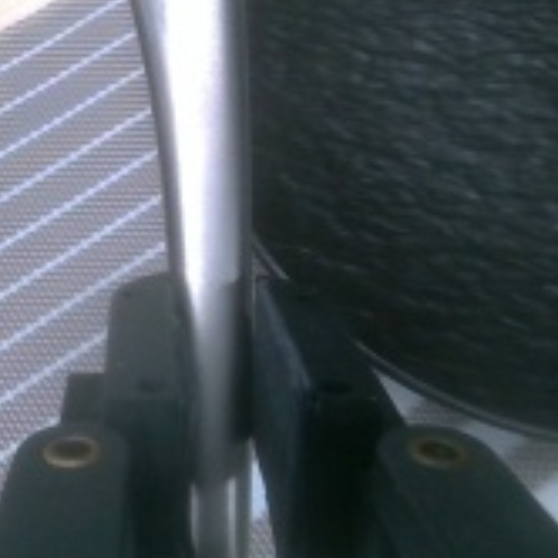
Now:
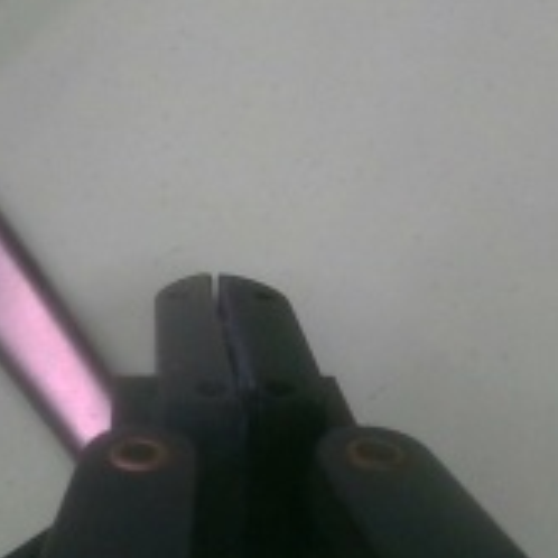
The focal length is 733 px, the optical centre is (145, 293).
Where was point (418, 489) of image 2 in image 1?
on the gripper
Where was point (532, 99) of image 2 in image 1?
out of view
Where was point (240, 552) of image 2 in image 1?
on the gripper
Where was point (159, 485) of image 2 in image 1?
on the gripper
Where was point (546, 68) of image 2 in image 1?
out of view
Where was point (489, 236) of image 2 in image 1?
out of view
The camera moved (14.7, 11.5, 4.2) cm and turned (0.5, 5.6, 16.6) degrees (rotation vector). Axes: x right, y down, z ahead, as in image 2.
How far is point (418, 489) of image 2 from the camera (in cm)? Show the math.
Match in image 1: it moves with the camera, so can't triangulate
Estimated depth ≈ 6.7 cm
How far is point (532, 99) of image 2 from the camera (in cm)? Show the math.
Match in image 1: out of view, so can't triangulate
Estimated depth ≈ 13.0 cm
